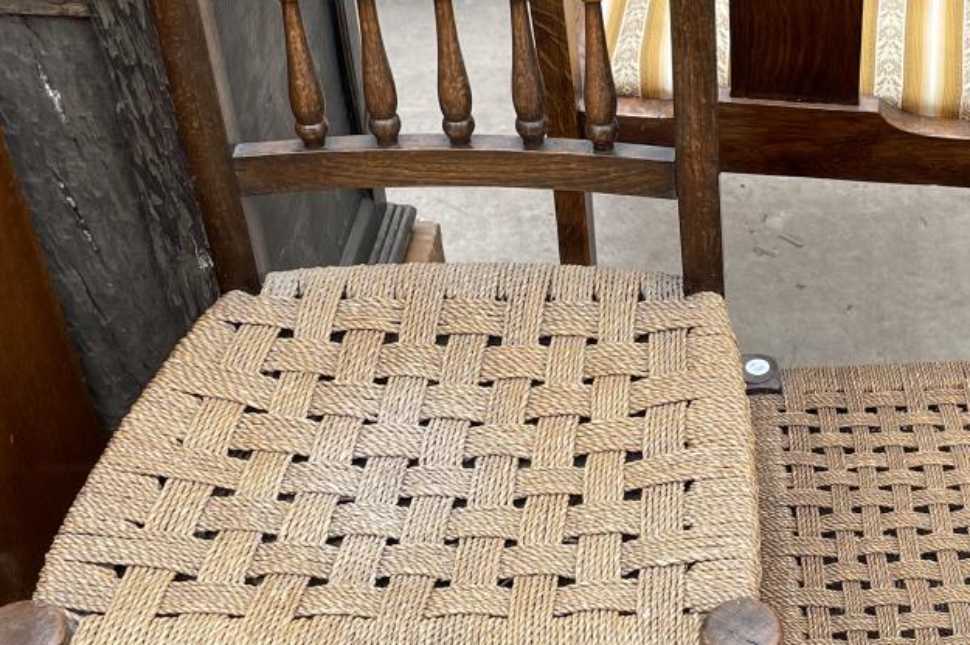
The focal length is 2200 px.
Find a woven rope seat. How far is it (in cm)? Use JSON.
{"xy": [422, 489], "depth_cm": 137.4}
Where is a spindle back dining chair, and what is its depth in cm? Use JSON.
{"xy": [405, 379], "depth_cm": 144.7}
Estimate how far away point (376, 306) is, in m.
1.496
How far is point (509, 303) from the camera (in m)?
1.505
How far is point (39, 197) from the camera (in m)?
1.593
